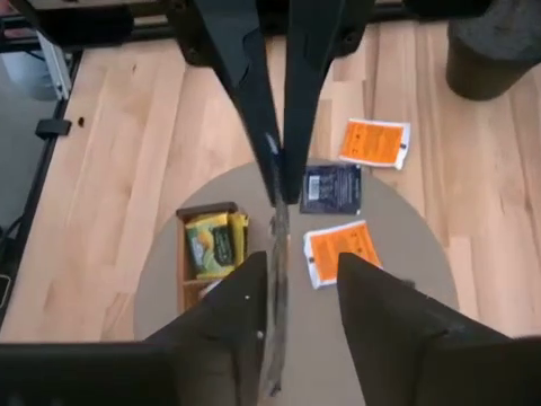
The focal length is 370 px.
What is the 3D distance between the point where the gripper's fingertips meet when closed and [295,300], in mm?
330

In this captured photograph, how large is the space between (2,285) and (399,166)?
0.54 metres

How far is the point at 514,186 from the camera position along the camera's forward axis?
0.42 m

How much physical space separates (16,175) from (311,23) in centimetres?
189.4

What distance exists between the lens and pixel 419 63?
504 millimetres

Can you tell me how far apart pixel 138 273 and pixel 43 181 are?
0.746 feet

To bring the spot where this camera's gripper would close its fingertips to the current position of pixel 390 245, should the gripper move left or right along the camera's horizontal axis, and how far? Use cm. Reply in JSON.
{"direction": "right", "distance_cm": 13.0}

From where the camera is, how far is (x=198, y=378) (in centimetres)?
3.8

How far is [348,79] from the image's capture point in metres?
0.52

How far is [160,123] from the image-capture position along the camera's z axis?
1.802 feet

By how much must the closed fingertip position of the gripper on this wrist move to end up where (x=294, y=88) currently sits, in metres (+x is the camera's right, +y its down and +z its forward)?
(-0.004, -0.054, 0.001)

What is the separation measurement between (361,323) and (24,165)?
1.92 meters

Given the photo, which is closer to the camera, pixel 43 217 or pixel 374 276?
pixel 374 276

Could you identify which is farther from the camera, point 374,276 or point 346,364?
point 346,364

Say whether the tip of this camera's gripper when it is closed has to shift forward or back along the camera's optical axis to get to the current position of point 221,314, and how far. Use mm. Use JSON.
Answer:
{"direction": "back", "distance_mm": 42}

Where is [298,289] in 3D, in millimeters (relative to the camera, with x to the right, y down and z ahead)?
(33, 102, 429)

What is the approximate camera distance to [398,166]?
0.45 m

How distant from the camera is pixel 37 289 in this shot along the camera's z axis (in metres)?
0.49

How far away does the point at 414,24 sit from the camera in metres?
0.53

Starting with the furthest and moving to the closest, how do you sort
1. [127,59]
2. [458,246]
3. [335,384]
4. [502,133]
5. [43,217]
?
[127,59] > [43,217] > [502,133] > [458,246] > [335,384]

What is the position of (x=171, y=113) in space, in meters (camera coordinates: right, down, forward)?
(-0.149, -0.135, 0.551)

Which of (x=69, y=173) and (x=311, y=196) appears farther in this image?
(x=69, y=173)

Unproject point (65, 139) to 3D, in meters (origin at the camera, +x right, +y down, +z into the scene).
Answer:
(-0.322, -0.100, 0.572)

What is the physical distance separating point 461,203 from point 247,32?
39.9cm

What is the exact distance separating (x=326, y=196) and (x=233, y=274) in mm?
378

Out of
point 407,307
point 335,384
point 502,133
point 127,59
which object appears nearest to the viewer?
point 407,307

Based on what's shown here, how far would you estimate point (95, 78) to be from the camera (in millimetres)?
606
